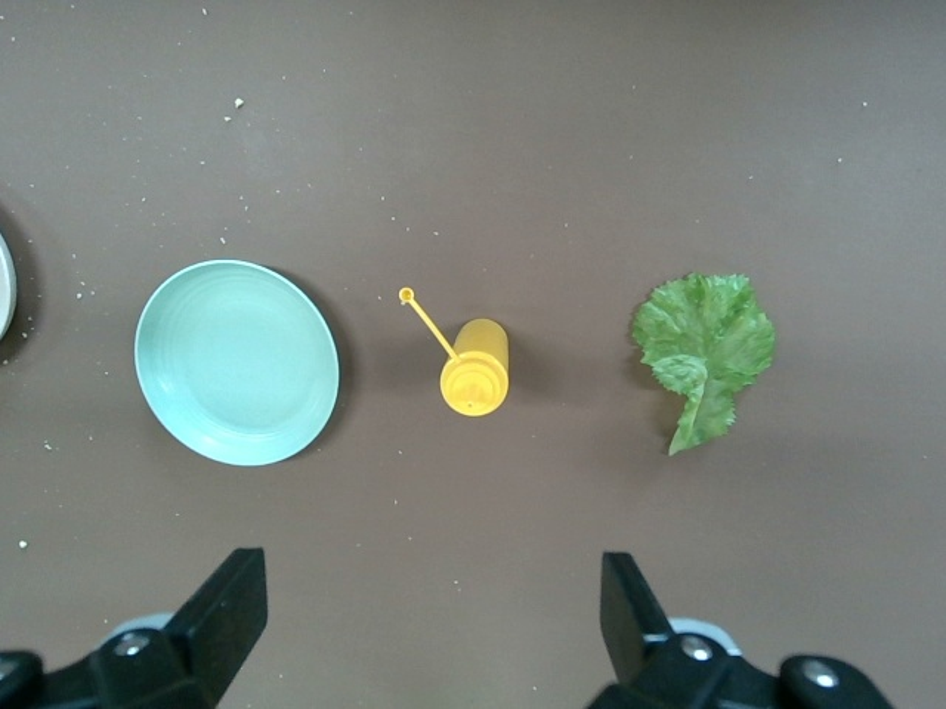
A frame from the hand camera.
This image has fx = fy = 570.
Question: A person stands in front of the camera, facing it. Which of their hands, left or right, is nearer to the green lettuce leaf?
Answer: Left.

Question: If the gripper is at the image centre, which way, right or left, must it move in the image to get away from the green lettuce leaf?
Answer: Left.

